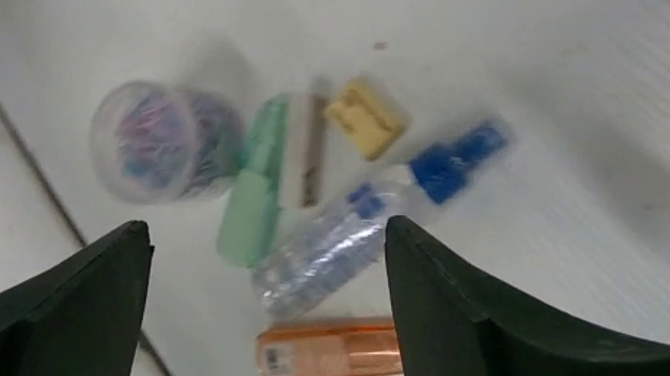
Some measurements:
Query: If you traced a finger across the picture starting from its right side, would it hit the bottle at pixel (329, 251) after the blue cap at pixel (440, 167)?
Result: Yes.
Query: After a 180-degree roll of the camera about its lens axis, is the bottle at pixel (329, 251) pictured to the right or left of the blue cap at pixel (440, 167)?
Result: Right.
